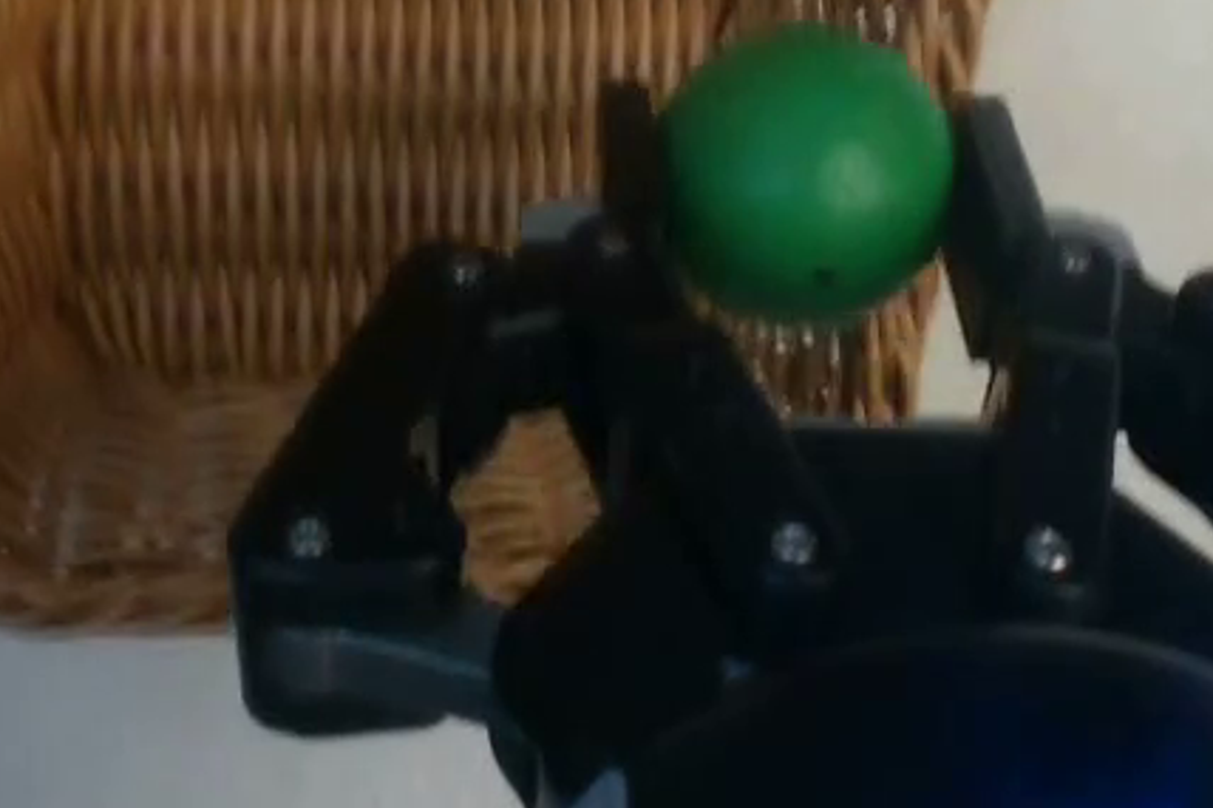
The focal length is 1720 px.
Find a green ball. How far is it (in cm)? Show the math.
Position in the image: (811, 157)
Edge pixels: (807, 24), (807, 318)
Size in the image = 318 - 24 = 294 px
Actual size ≈ 3.8 cm
Depth = focal length * actual size / size in the image = 1720 * 3.8 / 294 = 22.2 cm
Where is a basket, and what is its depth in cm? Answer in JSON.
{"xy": [233, 1], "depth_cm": 32.1}
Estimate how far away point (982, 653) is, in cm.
12.0
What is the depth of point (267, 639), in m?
0.150
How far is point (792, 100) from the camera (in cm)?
21.0
